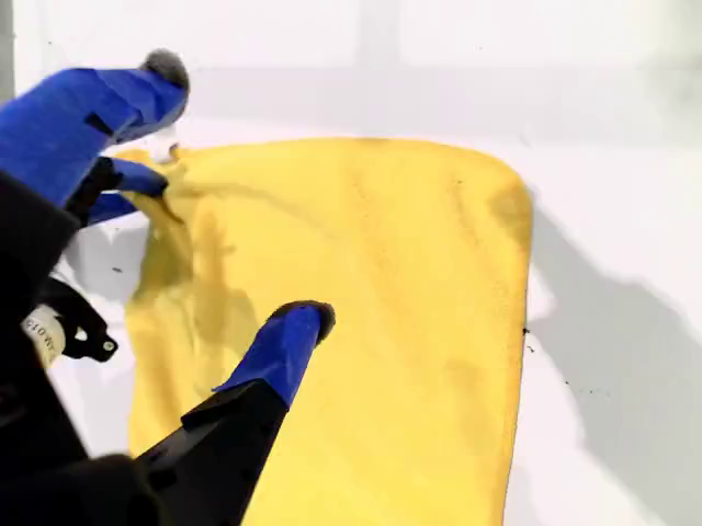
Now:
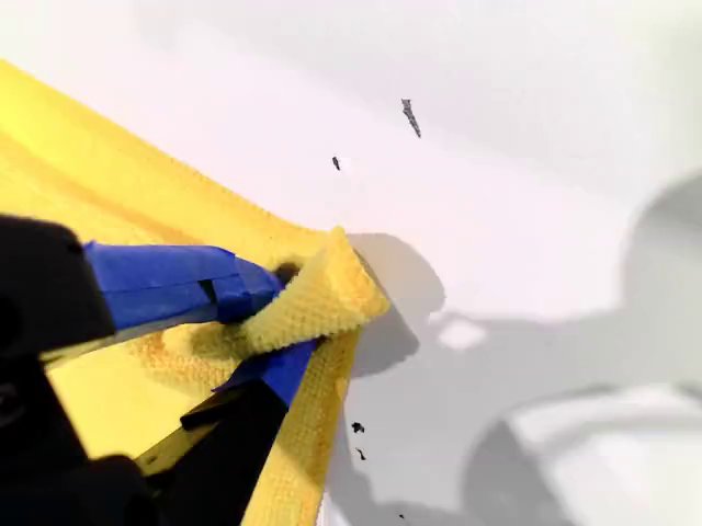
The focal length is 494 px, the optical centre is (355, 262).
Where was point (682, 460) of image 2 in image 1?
out of view
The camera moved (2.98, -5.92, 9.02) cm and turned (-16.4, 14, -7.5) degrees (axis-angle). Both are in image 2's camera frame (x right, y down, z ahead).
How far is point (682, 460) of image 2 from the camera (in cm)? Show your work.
In image 1: out of view, so can't triangulate
Estimated depth ≈ 10.2 cm
